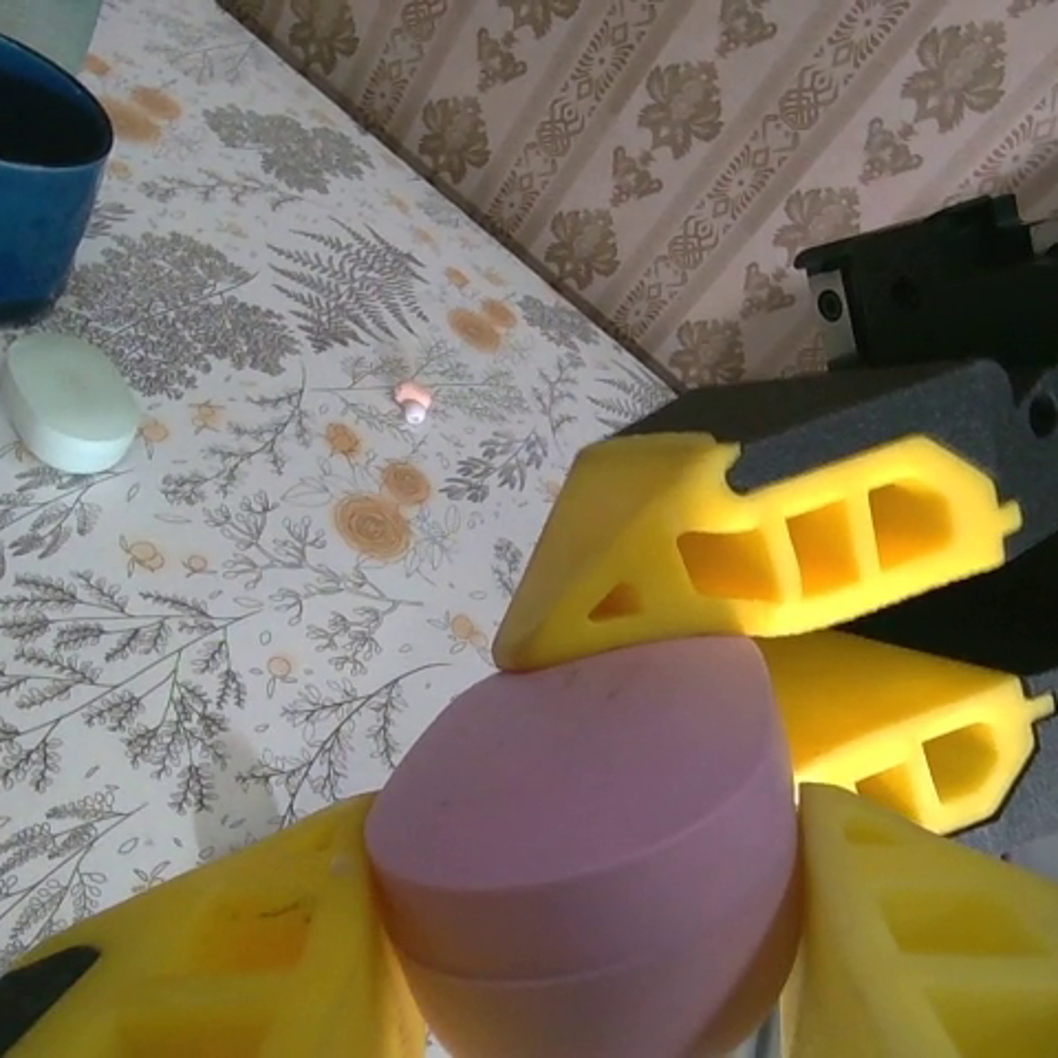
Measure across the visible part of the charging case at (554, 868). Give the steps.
Real span ≈ 3.5 cm
Edge pixels: (383, 895), (795, 831)
Apparent span = √((795 - 383)² + (895 - 831)²) = 417 px
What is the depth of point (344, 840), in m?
0.079
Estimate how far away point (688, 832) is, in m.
0.065
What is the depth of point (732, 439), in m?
0.103
